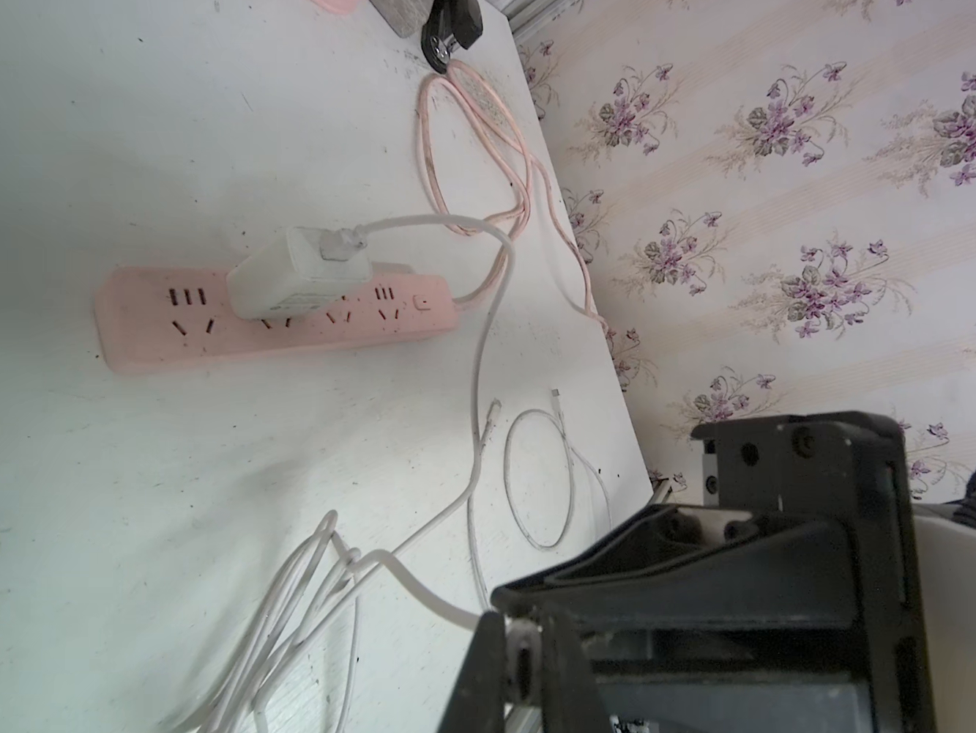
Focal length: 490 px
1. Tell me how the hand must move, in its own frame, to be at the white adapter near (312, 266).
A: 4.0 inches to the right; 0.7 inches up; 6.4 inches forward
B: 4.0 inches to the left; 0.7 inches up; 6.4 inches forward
B
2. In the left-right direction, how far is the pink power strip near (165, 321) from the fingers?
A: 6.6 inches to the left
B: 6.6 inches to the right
A
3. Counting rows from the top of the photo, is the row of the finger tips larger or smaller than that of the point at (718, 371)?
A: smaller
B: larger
B
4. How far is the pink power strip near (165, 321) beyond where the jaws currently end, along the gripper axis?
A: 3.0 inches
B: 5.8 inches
B
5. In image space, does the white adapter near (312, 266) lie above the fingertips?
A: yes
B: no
A
